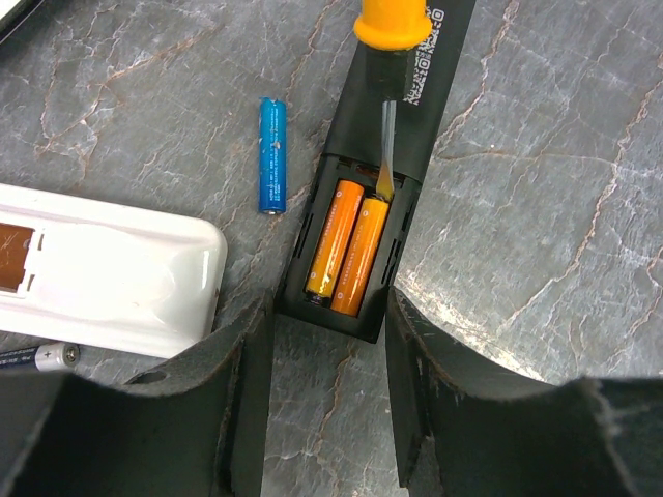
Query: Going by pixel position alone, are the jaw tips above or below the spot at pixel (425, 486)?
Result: The jaw tips appear above the spot at pixel (425, 486) in the picture.
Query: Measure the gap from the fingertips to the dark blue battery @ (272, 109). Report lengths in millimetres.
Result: Estimated at 76 millimetres.
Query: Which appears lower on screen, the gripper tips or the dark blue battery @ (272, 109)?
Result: In the photo, the gripper tips appear lower than the dark blue battery @ (272, 109).
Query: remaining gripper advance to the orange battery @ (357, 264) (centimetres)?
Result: Still 0.7 centimetres.
